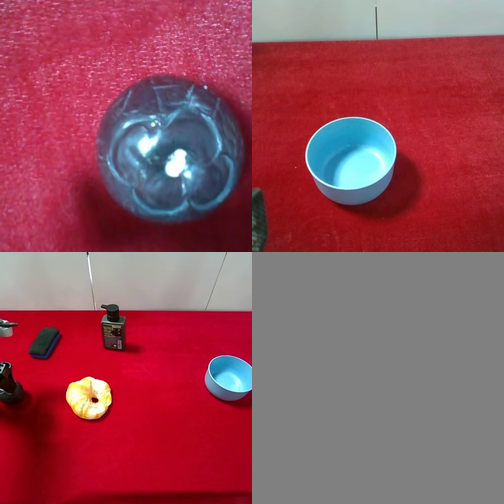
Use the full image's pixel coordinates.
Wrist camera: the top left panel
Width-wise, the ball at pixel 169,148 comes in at 6 cm.
